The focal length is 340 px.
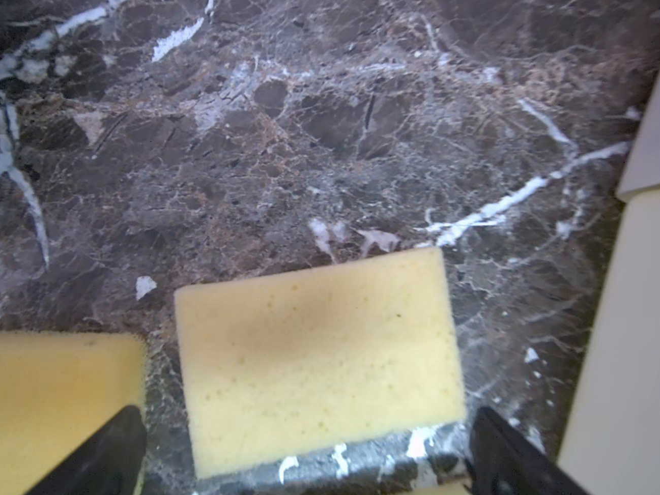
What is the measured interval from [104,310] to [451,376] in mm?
155

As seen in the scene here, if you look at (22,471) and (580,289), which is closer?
(22,471)

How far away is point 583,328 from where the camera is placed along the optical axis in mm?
183

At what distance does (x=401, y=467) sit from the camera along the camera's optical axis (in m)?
0.169

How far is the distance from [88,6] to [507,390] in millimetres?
265

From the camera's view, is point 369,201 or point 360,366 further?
point 369,201

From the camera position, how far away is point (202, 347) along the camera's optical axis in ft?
0.443

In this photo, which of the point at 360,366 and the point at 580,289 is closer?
the point at 360,366

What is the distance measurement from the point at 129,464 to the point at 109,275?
0.089m

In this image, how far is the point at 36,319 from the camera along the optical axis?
0.144m

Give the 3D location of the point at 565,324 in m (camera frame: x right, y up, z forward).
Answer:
(0.117, -0.036, 0.182)

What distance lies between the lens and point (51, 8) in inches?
5.75

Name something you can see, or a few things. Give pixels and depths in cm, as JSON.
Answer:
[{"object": "desk", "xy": [305, 111], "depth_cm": 16.4}, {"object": "loose pale sponge", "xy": [319, 349], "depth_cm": 14.3}]

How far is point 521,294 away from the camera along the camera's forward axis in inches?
7.04

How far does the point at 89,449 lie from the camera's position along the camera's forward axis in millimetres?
74

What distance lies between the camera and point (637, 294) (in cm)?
16.4

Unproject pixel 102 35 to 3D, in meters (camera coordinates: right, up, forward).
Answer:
(-0.107, 0.093, 0.149)

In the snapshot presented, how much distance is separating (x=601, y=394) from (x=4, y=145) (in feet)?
0.955
